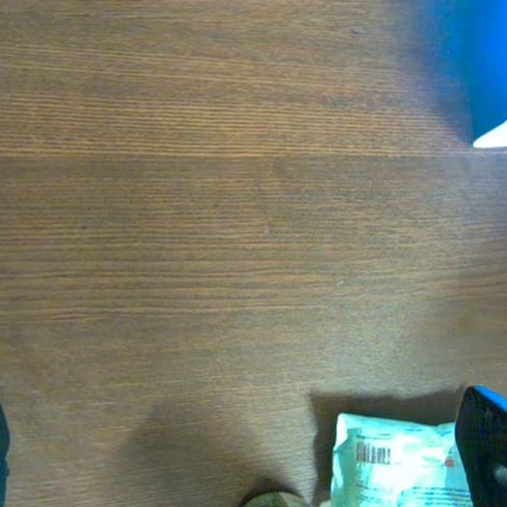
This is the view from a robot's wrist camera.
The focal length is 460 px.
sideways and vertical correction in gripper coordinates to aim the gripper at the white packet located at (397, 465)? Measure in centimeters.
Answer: right by 11.0 cm; down by 18.9 cm
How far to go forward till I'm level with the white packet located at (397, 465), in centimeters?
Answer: approximately 14.1 cm
